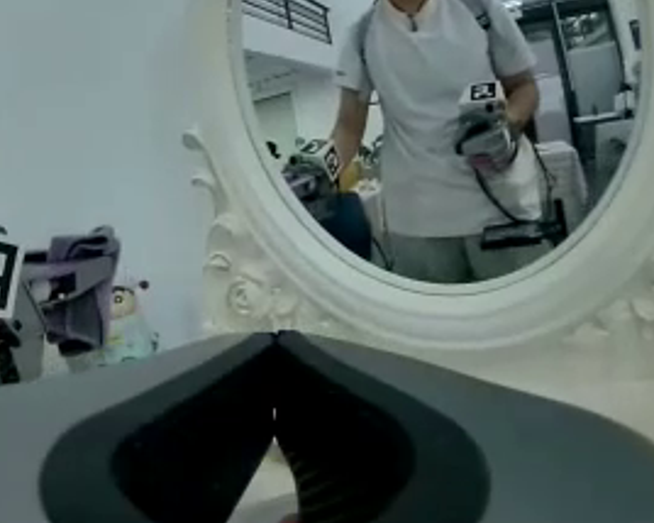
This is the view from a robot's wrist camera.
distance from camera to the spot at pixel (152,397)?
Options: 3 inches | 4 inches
3 inches

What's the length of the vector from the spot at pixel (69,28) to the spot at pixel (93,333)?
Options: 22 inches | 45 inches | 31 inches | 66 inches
22 inches

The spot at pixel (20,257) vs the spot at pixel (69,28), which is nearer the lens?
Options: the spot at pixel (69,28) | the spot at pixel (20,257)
the spot at pixel (20,257)

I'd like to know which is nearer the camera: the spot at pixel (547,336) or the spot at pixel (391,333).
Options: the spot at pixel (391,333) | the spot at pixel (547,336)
the spot at pixel (547,336)

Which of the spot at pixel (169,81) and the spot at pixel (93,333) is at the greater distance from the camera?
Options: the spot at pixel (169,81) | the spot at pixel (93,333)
the spot at pixel (169,81)

